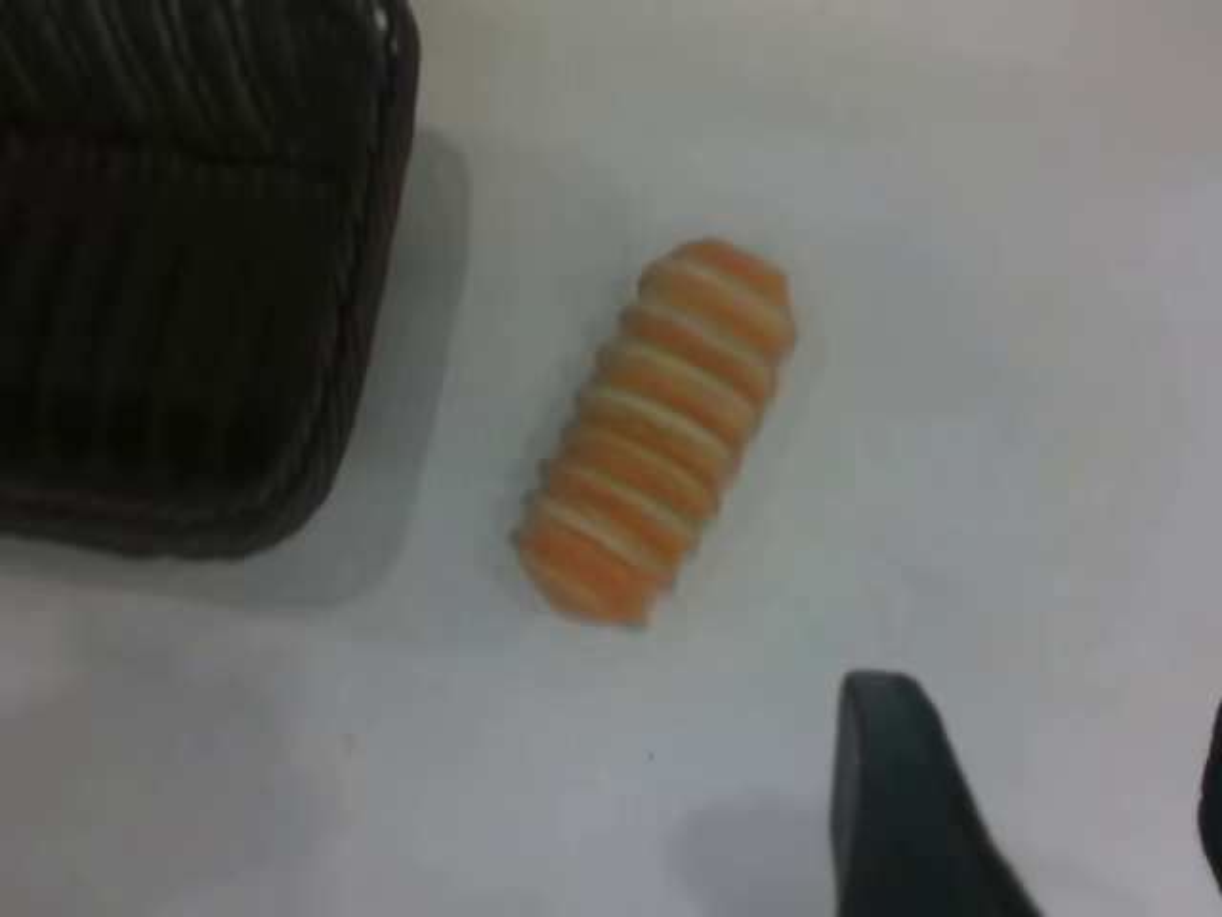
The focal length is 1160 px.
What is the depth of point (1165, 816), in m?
0.396
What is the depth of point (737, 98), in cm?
48.1
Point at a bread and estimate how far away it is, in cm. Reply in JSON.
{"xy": [673, 405], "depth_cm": 39.9}
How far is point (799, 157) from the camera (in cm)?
47.2
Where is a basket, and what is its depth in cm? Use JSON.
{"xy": [205, 151], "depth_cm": 45.9}
